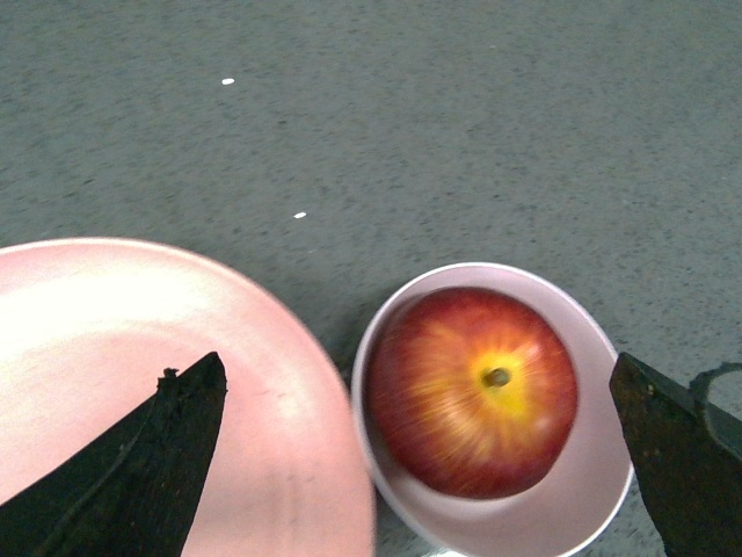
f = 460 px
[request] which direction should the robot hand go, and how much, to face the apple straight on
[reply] 0.025 metres to the right, 0.041 metres down
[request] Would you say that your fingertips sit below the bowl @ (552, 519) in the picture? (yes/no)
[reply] no
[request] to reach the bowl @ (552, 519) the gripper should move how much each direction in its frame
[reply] 0.062 metres to the right, 0.105 metres down, 0.032 metres forward
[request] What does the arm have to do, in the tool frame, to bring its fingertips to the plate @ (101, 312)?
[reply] 0.129 metres to the left, 0.045 metres down, 0.091 metres forward
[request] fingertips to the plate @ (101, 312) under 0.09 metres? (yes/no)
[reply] no
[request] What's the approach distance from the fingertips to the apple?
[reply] 0.041 metres
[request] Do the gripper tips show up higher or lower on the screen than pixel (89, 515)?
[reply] higher
